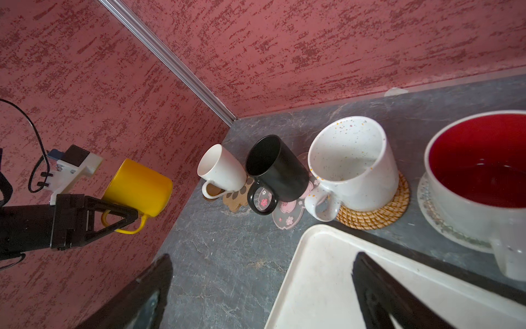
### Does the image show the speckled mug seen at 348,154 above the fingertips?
yes

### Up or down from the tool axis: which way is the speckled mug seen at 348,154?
down

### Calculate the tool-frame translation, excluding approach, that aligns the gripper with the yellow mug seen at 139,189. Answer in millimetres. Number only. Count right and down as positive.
-207, 101

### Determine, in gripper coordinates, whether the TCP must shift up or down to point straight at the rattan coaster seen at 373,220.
down

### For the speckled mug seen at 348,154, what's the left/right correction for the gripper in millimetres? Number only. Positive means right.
139

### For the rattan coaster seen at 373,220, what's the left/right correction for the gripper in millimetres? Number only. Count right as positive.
155

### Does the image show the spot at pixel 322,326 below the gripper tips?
yes

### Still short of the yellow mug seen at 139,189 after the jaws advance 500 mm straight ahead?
no

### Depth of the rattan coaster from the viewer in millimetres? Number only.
247

